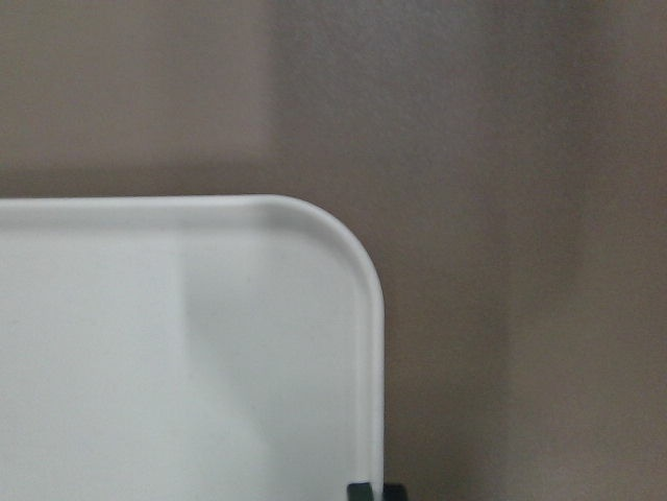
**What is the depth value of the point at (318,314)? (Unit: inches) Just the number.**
6.1

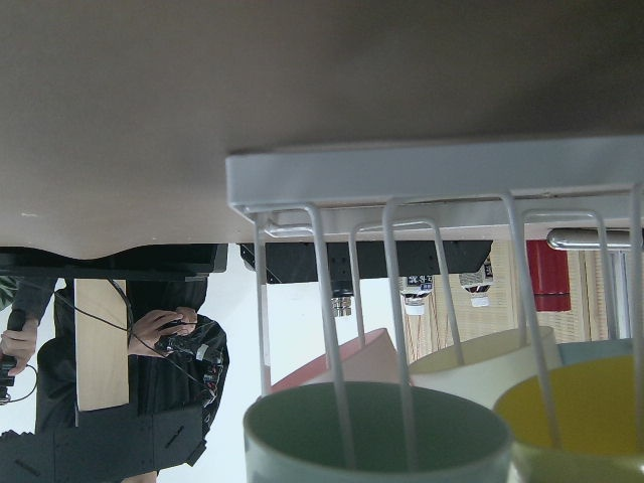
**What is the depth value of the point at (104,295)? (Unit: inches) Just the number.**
38.3

